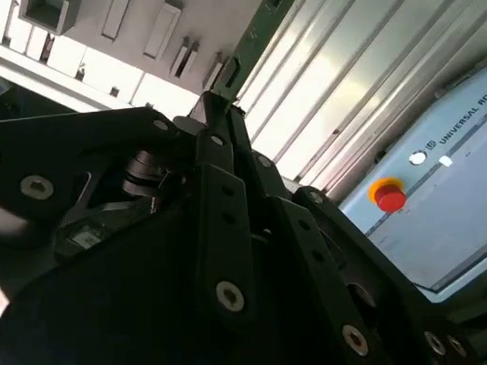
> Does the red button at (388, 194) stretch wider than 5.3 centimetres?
no
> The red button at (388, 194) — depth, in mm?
380 millimetres
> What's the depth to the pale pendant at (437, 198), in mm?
409 millimetres
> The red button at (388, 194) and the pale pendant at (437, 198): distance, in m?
0.076 metres
